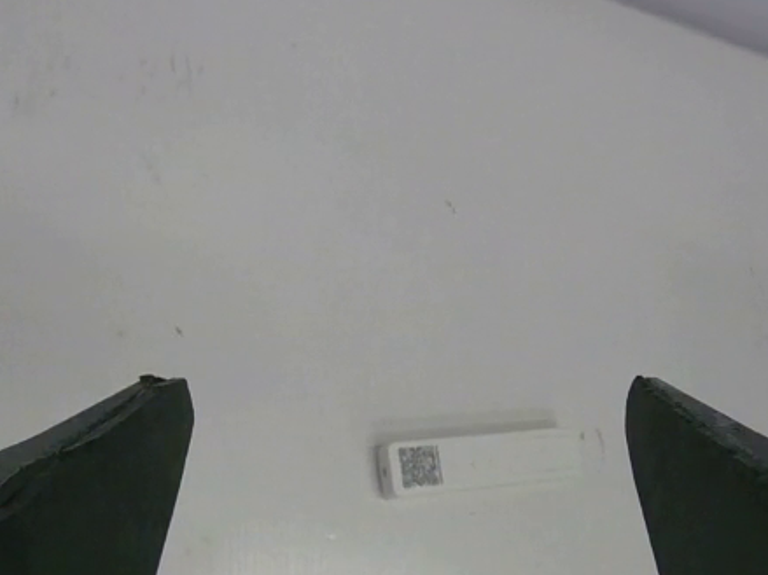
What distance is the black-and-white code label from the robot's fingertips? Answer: approximately 37 centimetres
